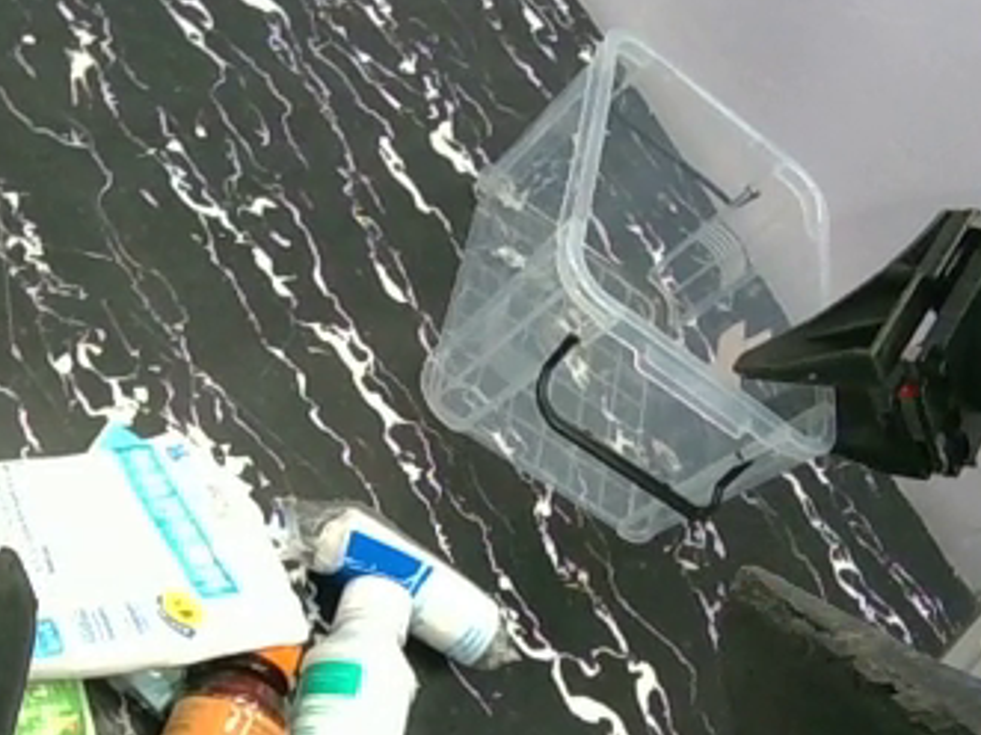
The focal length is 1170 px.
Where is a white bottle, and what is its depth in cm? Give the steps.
Location: (354, 677)
Endpoints: (296, 699), (404, 723)
Apparent span = sqrt((404 - 296)^2 + (723 - 699)^2) = 111 px
True span: about 4.1 cm
Distance from the camera = focal length * true span / apparent span = 1170 * 4.1 / 111 = 43.2 cm
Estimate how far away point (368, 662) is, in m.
0.436
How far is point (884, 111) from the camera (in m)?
0.793
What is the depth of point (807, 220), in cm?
67.0
